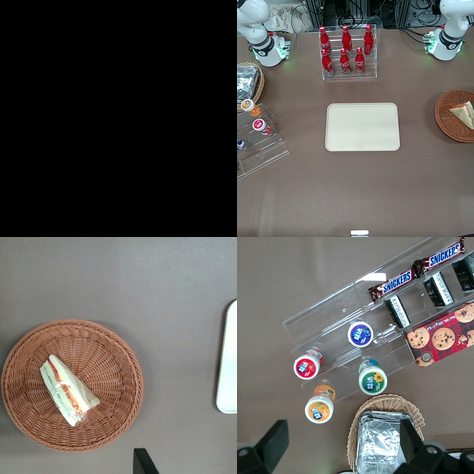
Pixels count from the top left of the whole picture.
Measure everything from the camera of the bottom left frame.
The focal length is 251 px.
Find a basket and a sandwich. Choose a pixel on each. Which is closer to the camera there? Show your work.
Basket: pixel (22, 406), depth: about 55.6 cm
Sandwich: pixel (66, 389), depth: about 47.9 cm
Compare the depths: 47.9 < 55.6
Closer: sandwich
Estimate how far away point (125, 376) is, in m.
0.55
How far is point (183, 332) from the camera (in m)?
0.54
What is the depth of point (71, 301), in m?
0.52
